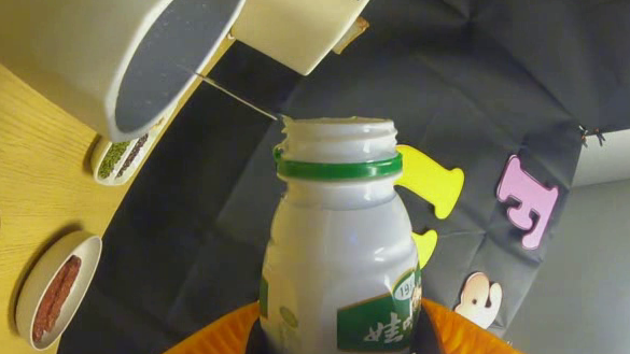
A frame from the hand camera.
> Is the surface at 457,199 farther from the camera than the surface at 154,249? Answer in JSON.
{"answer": true}
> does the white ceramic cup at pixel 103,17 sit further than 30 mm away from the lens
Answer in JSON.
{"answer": true}
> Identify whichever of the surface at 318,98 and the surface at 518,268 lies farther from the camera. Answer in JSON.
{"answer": "surface at 518,268"}
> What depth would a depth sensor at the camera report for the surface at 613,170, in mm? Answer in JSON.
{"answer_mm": 1904}
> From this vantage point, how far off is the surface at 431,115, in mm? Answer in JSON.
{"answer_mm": 990}
